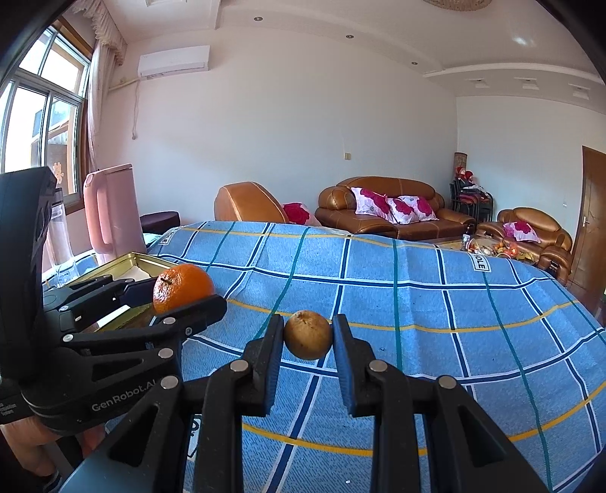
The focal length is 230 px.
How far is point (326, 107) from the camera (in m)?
2.348
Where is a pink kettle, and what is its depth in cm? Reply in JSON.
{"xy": [110, 197], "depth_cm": 33.2}
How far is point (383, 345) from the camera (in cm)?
22.8
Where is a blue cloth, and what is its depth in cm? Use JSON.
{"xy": [495, 324], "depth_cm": 21.9}
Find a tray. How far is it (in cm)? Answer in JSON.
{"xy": [137, 266], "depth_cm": 35.8}
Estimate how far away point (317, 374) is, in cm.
19.8
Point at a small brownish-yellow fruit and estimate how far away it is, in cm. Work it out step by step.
Location: (308, 332)
Edges: (308, 310), (308, 360)
Span in the image = 360 − 310 = 50 px
True span ≈ 2.5 cm
Distance = focal length × true span / span in the image = 230 × 2.5 / 50 = 11.5 cm
